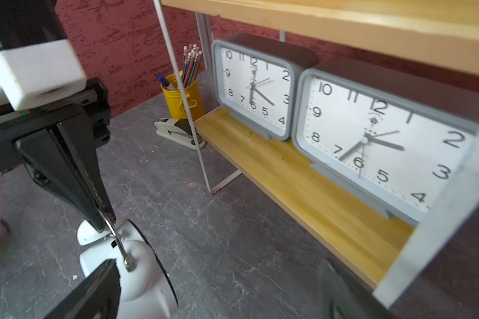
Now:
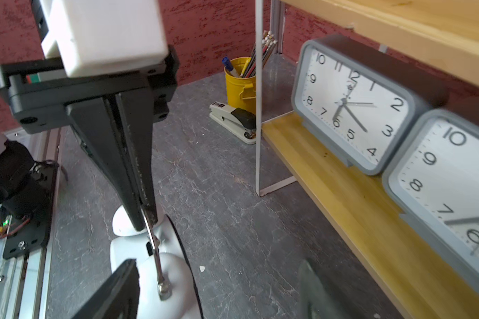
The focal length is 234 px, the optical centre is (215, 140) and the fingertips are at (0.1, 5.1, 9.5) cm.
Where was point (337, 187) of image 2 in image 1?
[262, 157]
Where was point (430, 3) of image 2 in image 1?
out of view
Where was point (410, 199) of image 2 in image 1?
[315, 149]
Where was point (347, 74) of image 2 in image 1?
[248, 61]
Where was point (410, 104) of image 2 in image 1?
[290, 72]
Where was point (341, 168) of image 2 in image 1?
[264, 142]
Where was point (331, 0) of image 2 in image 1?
out of view
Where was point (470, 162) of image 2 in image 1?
[339, 105]
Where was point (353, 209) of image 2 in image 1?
[277, 172]
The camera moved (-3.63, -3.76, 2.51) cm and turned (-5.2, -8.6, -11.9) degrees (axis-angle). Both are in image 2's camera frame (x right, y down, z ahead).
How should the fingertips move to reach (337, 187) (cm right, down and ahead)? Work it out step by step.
In image 1: (262, 157)
Lens distortion: small
Without the rotation = (262, 157) rotated by (5.2, 8.6, 11.9) degrees = (297, 150)
Shift in x = 297 - 337 = -40 px
Pixels from centre = 297 - 215 = 82 px
Depth = (focal length * move right - pixels from centre * move ahead) / shift = (234 * (-3.63) - 82 * 2.51) / (-40) = (-849.42 - 205.82) / (-40) = -1055.24 / (-40) = 26.4 cm
Right of the camera: about 13.7 cm
Down from the camera: about 5.0 cm
Offset = (right, down, depth) - fingertips = (13.7, 5.0, 26.4) - (0.1, 5.1, 9.5) = (13.6, -0.1, 16.9) cm
Is that point where the fingertips would close? no
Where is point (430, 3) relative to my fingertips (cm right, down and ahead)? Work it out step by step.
In image 1: out of view, so can't triangulate
Depth: about 13.3 cm
Right of the camera: about 12.3 cm
Down from the camera: about -7.3 cm
Offset = (right, down, depth) - fingertips = (12.3, -7.3, 13.3) - (0.1, 5.1, 9.5) = (12.2, -12.4, 3.8) cm
Is that point where the fingertips would close? no
